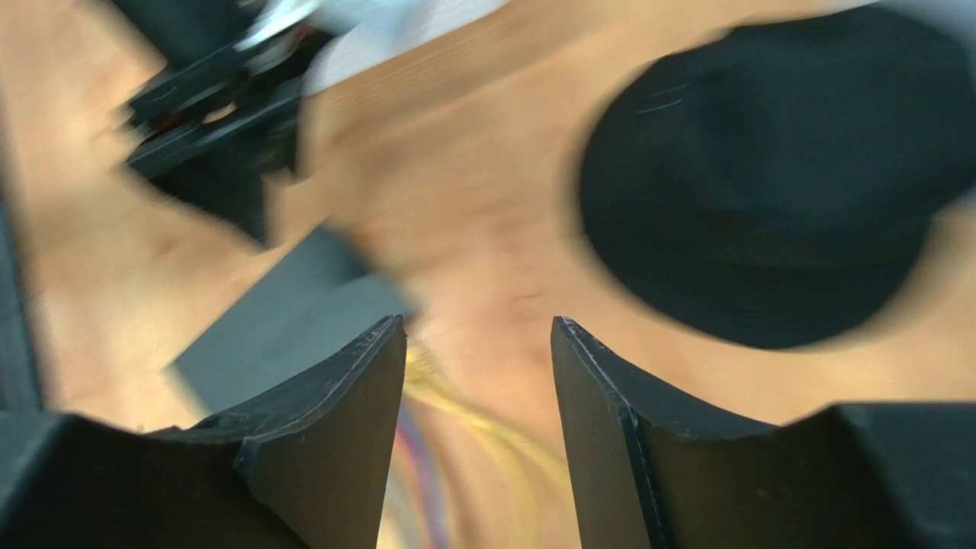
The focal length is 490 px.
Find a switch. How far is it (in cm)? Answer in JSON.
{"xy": [287, 332], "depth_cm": 34.7}
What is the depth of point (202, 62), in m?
0.213
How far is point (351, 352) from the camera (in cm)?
11.4
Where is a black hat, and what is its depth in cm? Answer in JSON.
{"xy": [780, 195], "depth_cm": 24.5}
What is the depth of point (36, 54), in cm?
45.9
